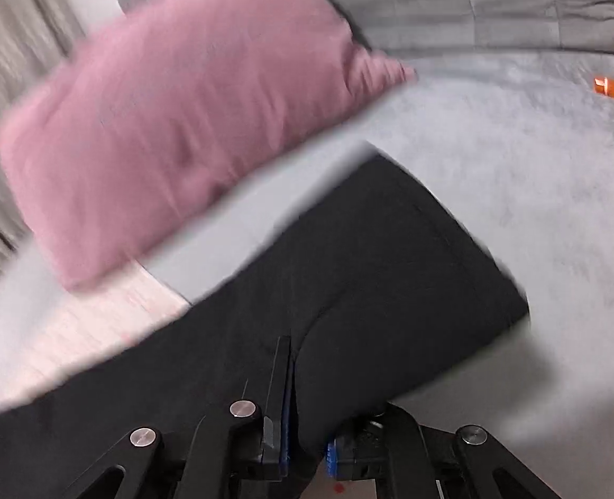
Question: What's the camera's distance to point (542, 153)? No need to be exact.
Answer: 21 cm.

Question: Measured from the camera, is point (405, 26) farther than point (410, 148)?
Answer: Yes.

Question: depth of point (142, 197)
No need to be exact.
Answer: 40 cm.

